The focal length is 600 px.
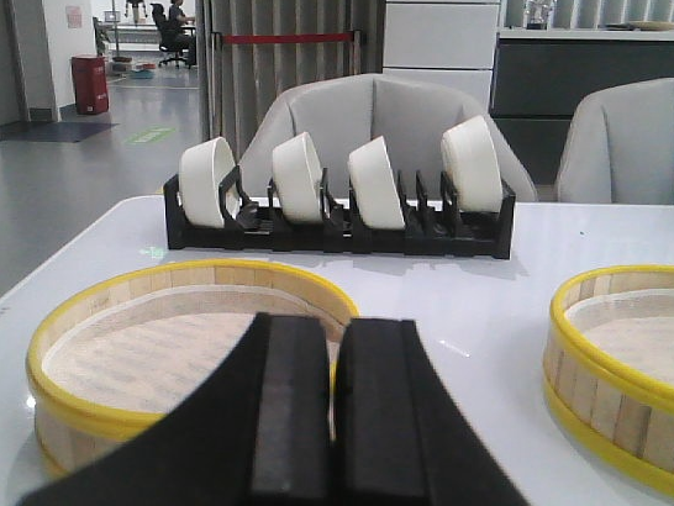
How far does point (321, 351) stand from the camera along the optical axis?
102 millimetres

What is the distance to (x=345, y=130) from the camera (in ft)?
3.45

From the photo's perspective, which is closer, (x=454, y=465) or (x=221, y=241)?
(x=454, y=465)

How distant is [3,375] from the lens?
0.47 m

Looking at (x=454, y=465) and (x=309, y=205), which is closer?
(x=454, y=465)

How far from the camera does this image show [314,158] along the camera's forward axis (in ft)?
2.51

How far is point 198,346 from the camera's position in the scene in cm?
46.8

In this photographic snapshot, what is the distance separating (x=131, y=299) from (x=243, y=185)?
0.47 metres

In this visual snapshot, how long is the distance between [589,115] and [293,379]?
1.09m

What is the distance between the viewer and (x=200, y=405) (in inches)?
3.31

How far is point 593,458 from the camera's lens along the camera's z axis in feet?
1.30

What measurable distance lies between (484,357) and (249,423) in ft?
1.49

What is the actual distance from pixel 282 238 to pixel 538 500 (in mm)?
424

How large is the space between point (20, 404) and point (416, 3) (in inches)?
126.21

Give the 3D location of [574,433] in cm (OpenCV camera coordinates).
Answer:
(15.7, 11.9, 41.1)

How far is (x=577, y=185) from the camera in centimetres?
99.7

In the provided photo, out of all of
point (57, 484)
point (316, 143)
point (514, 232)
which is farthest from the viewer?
point (316, 143)

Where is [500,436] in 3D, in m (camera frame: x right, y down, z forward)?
(0.110, 0.123, 0.417)

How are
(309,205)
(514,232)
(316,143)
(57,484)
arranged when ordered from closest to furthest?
(57,484) → (309,205) → (514,232) → (316,143)

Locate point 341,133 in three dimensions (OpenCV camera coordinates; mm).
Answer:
(8, -208, 1048)

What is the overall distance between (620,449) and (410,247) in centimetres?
36.3

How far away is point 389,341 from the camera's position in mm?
106

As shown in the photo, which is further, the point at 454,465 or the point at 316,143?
the point at 316,143
